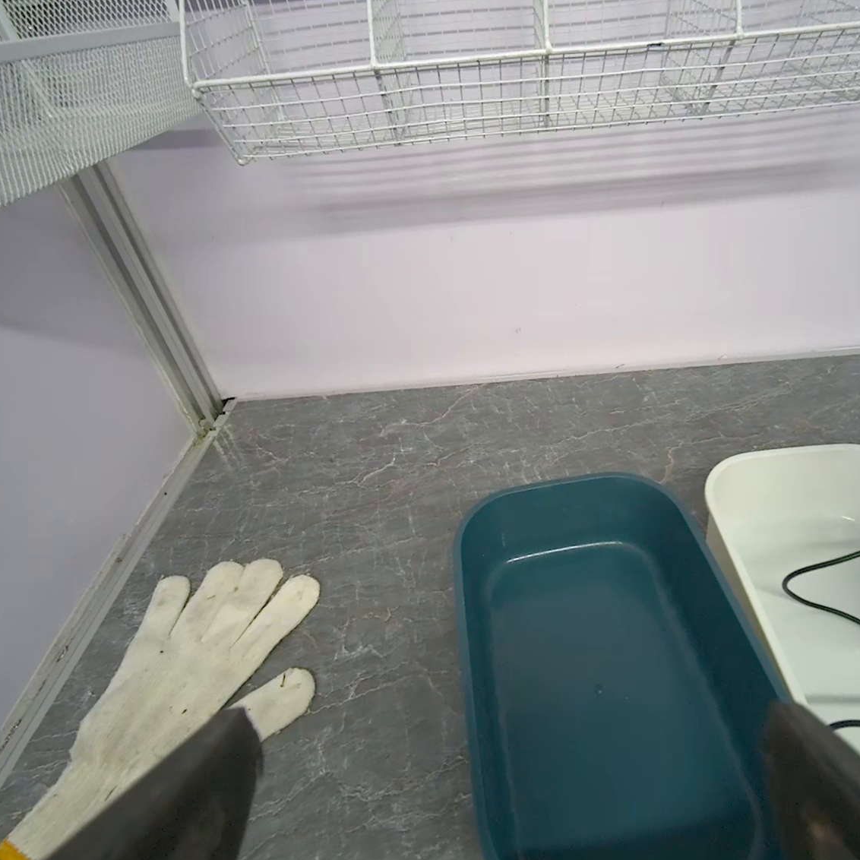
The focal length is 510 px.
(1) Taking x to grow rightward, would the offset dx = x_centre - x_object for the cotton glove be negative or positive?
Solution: positive
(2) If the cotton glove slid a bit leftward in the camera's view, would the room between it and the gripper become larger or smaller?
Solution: larger
